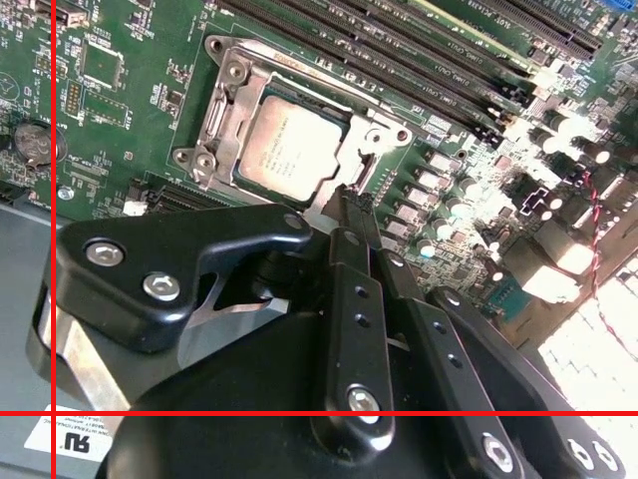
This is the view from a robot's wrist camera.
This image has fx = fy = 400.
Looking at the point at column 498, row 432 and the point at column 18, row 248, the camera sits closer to the point at column 498, row 432.
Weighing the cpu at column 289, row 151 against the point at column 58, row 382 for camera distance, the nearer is the point at column 58, row 382.
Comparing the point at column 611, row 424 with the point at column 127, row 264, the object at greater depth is the point at column 611, row 424.
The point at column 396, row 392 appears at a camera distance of 78 mm.
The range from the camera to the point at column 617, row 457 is 83 mm.
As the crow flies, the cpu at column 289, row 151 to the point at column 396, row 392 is 133 mm.
